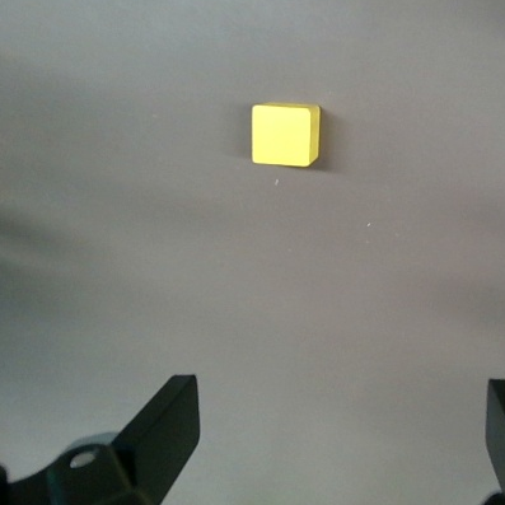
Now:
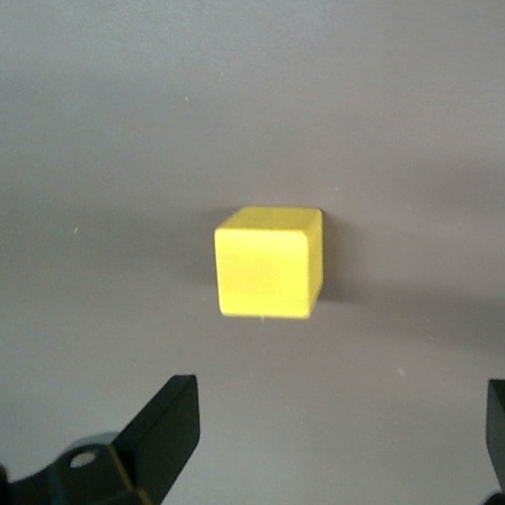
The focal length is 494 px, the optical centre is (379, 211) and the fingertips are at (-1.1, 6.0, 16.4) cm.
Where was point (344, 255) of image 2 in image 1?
[334, 138]
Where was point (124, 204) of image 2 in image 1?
[188, 98]
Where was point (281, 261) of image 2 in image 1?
[293, 128]
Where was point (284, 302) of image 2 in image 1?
[293, 156]
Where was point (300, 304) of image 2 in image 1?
[304, 157]
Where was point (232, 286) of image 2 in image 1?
[261, 143]
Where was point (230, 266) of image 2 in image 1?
[260, 128]
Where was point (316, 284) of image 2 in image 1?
[314, 148]
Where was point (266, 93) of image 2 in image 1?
[287, 27]
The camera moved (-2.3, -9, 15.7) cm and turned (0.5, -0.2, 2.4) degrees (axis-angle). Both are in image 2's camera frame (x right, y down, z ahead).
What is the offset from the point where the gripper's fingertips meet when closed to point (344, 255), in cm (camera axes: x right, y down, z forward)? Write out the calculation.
In image 1: (334, 138)
Lens distortion: small
With the camera's turn undone = (334, 138) rotated by (-0.5, 0.2, -2.4) degrees = (333, 144)
Disparity in y = 144 - 255 = -111 px
Pixels from centre = 144 - 211 = -67 px
Depth = (focal length * move down - pixels from centre * move ahead) / disparity = (494 * (-9) - (-67) * 15.7) / (-111) = (-4446 - (-1051.9)) / (-111) = -3394.1 / (-111) = 30.6 cm
Right of the camera = (x - centre x) * depth / focal length = (344 - 379) * 30.6 / 494 = -2.2 cm
Down from the camera = (y - centre y) * depth / focal length = (255 - 211) * 30.6 / 494 = 2.7 cm
Offset = (right, down, depth) - fingertips = (-2.2, 2.7, 30.6) - (-1.1, 6.0, 16.4) = (-1.1, -3.3, 14.2) cm
Between the fingers? no
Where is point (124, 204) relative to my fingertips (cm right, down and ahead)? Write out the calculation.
In image 1: (188, 98)
Lens distortion: small
With the camera's turn undone = (188, 98) rotated by (-0.5, 0.2, -2.4) degrees = (186, 111)
Disparity in y = 111 - 204 = -93 px
Pixels from centre = 111 - 211 = -100 px
Depth = (focal length * move down - pixels from centre * move ahead) / disparity = (494 * (-9) - (-100) * 15.7) / (-93) = (-4446 - (-1570)) / (-93) = -2876 / (-93) = 30.9 cm
Right of the camera ~ -16.1 cm
Down from the camera ~ -0.5 cm
Offset = (right, down, depth) - fingertips = (-16.1, -0.5, 30.9) - (-1.1, 6.0, 16.4) = (-15.0, -6.5, 14.5) cm
Between the fingers? no
